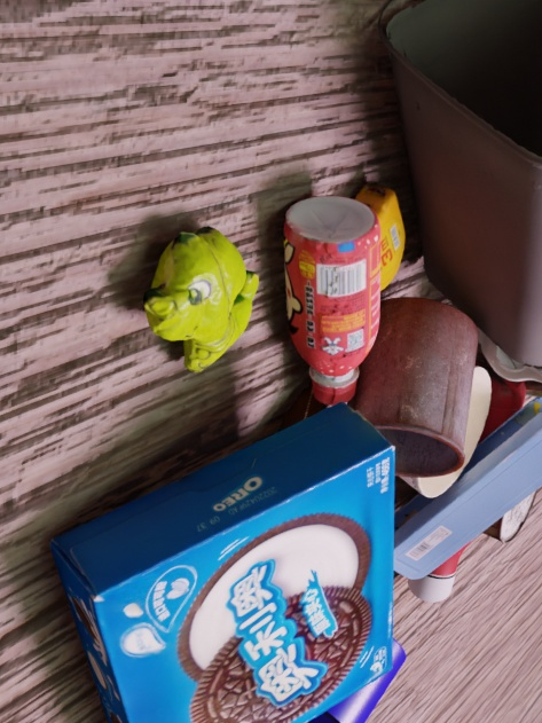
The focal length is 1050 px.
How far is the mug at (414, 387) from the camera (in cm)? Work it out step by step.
Edge pixels: (414, 297), (414, 477)
Actual size across the view ≈ 13.2 cm
Size in pixels = 477 - 297 = 180 px
Depth = focal length × actual size / size in pixels = 1050 × 13.2 / 180 = 77.0 cm
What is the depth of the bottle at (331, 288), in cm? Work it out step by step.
Edge pixels: (330, 195), (337, 404)
Actual size across the view ≈ 13.4 cm
Size in pixels = √((337 - 330)² + (404 - 195)²) = 209 px
Depth = focal length × actual size / size in pixels = 1050 × 13.4 / 209 = 67.3 cm
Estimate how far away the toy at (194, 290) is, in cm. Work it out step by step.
Edge pixels: (155, 334), (239, 251)
Actual size across the view ≈ 6.5 cm
Size in pixels = √((239 - 155)² + (334 - 251)²) = 118 px
Depth = focal length × actual size / size in pixels = 1050 × 6.5 / 118 = 57.8 cm
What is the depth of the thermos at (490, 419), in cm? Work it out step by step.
Edge pixels: (492, 373), (409, 589)
Actual size across the view ≈ 21.6 cm
Size in pixels = √((492 - 409)² + (589 - 373)²) = 231 px
Depth = focal length × actual size / size in pixels = 1050 × 21.6 / 231 = 98.2 cm
